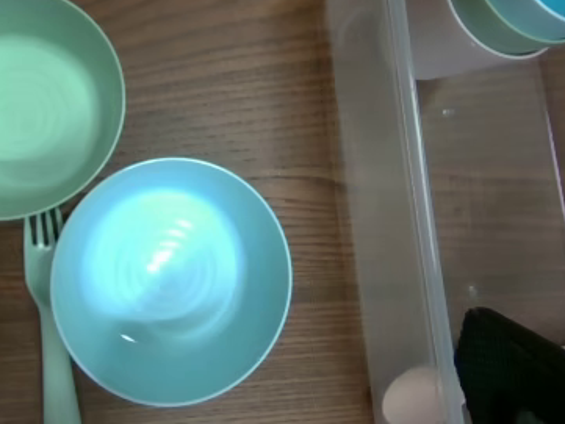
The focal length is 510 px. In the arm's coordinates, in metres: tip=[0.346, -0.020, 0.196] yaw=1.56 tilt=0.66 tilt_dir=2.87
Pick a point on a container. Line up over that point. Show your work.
Container: pixel (525, 196)
Where the gripper would land: (139, 263)
Error right in the picture ~ 0.263 m
Error up in the picture ~ 0.044 m
Picture right, in the arm's axes = (cos(yaw), sin(yaw)) = (cos(1.56), sin(1.56)) = (0.011, 1.000)
Picture up, in the arm's axes = (-sin(yaw), cos(yaw)) = (-1.000, 0.011)
Move = error right * picture right + error up * picture up = 0.263 * (0.011, 1.000) + 0.044 * (-1.000, 0.011) = (-0.041, 0.263) m
Target = tip + move = (0.346, -0.020) + (-0.041, 0.263) = (0.305, 0.243) m
Length of the move = sqrt((-0.041)**2 + 0.263**2) = 0.266 m
Lined up to begin with (within 0.02 m)? 0.266 >= 0.02, so no
